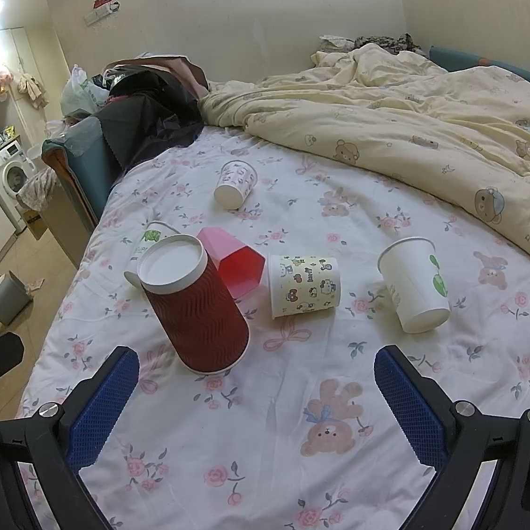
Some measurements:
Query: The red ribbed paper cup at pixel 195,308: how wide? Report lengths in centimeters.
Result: Around 6.7 centimeters across.
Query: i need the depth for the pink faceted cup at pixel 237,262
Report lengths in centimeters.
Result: Roughly 32.8 centimeters.
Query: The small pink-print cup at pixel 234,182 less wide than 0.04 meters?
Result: no
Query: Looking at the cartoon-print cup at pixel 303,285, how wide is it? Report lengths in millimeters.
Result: Around 71 millimeters, I'd say.
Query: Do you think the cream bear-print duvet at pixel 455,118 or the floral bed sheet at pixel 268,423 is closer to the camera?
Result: That's the floral bed sheet.
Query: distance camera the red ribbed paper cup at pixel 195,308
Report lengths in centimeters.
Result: Approximately 22.6 centimeters.
